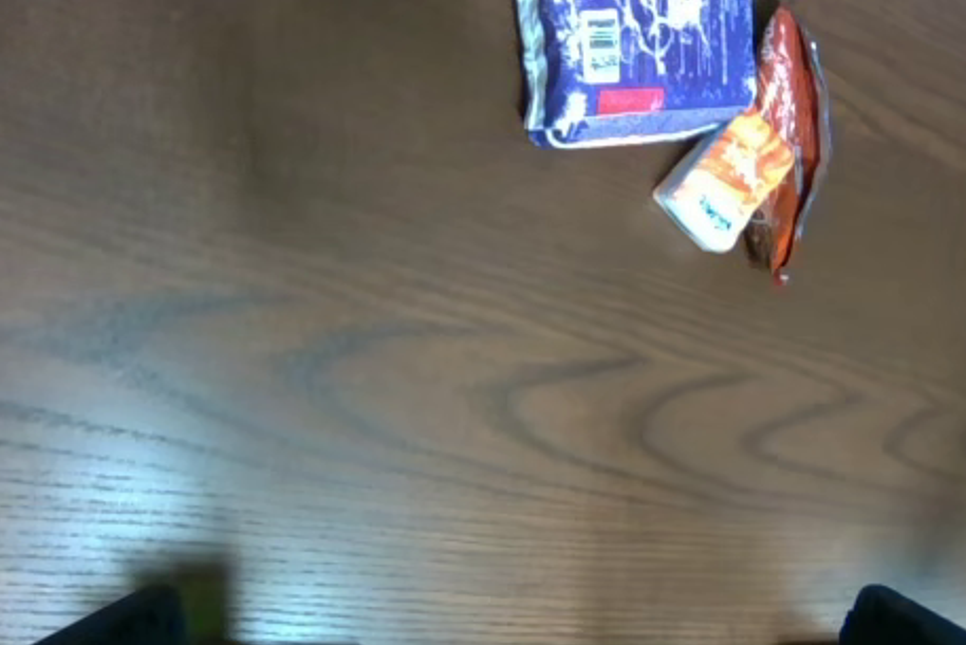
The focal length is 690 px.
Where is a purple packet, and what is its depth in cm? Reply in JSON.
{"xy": [641, 62], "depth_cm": 34.7}
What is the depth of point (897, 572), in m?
0.564
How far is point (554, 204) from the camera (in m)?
0.398
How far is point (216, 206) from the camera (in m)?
0.326
